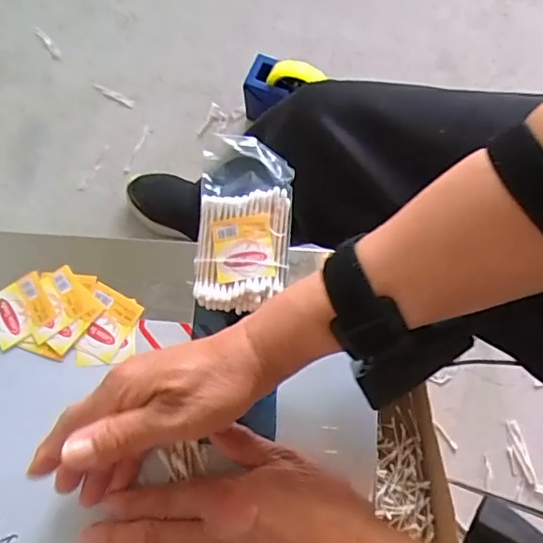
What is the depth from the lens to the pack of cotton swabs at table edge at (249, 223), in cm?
37.3
